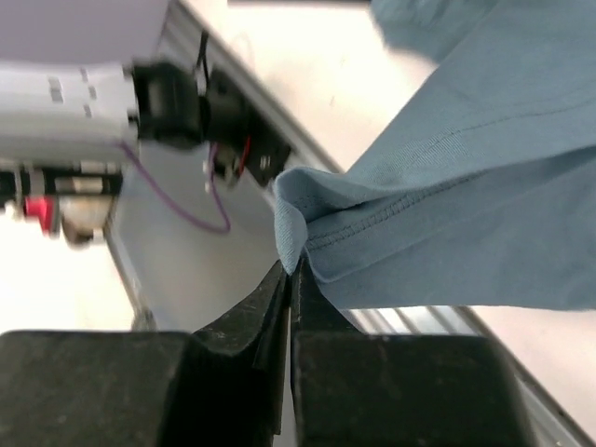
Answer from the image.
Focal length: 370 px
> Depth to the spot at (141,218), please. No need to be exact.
Relative to the camera, the spot at (141,218) sits at a depth of 78 centimetres.
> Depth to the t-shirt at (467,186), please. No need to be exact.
Relative to the camera, the t-shirt at (467,186) sits at a depth of 22 centimetres.
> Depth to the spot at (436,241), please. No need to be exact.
Relative to the camera, the spot at (436,241) sits at a depth of 23 centimetres.
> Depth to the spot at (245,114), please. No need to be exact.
Relative to the camera, the spot at (245,114) sits at a depth of 46 centimetres.
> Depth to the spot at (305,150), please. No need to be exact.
Relative to the camera, the spot at (305,150) sits at a depth of 42 centimetres.
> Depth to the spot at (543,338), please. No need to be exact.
Relative to the camera, the spot at (543,338) sits at a depth of 26 centimetres.
